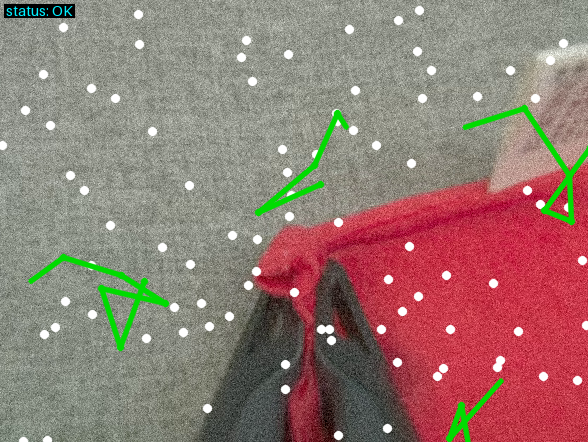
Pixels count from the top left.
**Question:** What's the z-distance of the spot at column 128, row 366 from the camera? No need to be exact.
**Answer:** about 84 mm

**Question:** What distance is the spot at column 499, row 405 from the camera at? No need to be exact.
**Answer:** about 84 mm

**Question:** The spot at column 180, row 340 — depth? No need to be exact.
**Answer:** about 86 mm

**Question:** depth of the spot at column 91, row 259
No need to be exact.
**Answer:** about 90 mm

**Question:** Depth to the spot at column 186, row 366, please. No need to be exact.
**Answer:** about 85 mm

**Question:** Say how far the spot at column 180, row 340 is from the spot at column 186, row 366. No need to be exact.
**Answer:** about 4 mm

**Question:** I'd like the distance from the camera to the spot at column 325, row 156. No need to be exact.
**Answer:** about 99 mm

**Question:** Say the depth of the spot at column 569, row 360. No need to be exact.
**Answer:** about 87 mm

